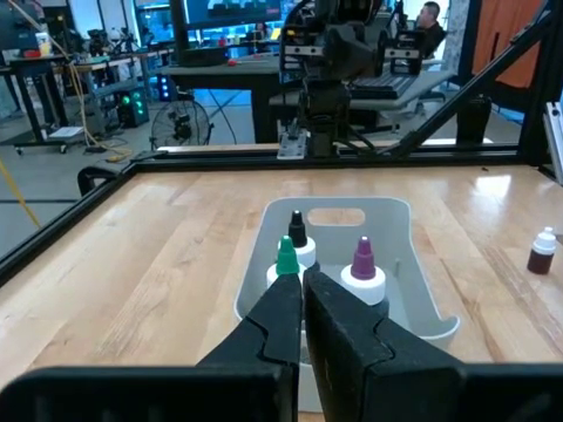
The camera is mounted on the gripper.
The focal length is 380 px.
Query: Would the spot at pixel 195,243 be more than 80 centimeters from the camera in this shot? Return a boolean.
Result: False
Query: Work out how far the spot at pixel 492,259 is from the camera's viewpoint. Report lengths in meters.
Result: 0.429 meters.
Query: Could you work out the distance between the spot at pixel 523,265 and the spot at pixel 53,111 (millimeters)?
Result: 4380 millimeters.
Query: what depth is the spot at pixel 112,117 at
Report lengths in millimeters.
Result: 4086 millimeters.
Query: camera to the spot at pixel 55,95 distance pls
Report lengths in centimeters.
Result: 373.2 centimeters.
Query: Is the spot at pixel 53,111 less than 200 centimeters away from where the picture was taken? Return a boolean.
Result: False
